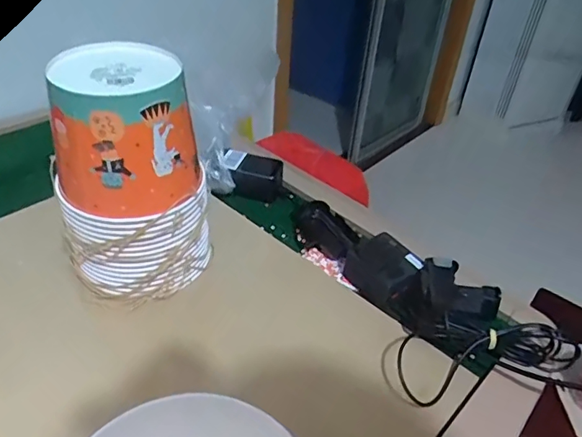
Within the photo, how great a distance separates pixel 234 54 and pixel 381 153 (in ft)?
3.458

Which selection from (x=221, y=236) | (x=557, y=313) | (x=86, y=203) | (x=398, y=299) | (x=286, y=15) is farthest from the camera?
(x=286, y=15)

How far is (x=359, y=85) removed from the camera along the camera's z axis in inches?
88.35

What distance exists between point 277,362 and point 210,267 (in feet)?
0.544

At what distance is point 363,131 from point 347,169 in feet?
3.844

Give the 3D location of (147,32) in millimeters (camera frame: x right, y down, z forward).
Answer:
(-444, -576, 1535)

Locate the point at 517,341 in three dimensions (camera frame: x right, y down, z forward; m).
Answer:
(0.250, 0.136, 0.548)

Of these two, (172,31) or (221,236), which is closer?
(221,236)

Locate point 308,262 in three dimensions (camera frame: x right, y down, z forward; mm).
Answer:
(23, 59, 662)

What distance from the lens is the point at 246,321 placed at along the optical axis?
558 mm

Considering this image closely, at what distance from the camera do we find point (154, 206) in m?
0.515

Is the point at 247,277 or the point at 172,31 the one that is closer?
the point at 247,277

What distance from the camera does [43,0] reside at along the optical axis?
4.695 ft

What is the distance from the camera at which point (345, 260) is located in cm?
64.0

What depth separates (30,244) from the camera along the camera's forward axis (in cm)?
66.1

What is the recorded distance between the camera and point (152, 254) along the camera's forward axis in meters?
0.557

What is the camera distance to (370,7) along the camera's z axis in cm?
207.2

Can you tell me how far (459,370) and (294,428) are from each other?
189mm

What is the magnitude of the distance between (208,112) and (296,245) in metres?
0.276

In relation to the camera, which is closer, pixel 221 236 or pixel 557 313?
pixel 221 236

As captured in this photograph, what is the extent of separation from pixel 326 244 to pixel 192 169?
234 mm

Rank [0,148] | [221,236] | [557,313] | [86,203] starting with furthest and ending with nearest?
[557,313] > [0,148] > [221,236] > [86,203]

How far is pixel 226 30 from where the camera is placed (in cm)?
150.1
